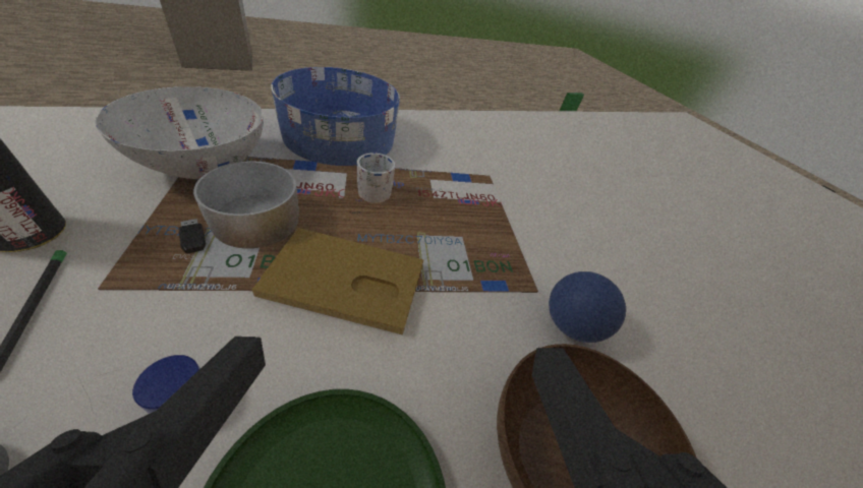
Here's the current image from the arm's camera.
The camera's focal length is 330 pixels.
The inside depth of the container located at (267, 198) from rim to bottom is 4 centimeters.
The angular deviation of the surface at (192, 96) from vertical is 14 degrees.
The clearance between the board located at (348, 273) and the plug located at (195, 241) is 7 centimeters.
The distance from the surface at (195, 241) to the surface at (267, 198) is 9 centimeters.
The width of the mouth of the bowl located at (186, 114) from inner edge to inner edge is 15 centimeters.
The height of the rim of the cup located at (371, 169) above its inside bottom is 4 centimeters.
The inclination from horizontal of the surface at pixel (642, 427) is 58 degrees.
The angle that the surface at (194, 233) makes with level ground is 1 degree.
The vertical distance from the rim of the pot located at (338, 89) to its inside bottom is 7 centimeters.
